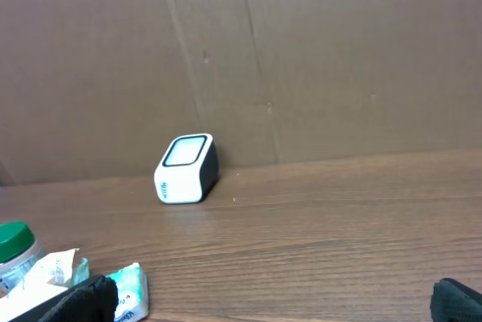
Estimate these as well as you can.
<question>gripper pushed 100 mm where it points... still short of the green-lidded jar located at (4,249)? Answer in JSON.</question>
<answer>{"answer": true}</answer>
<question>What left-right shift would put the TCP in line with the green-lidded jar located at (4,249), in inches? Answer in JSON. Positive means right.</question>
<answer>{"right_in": -12.9}</answer>
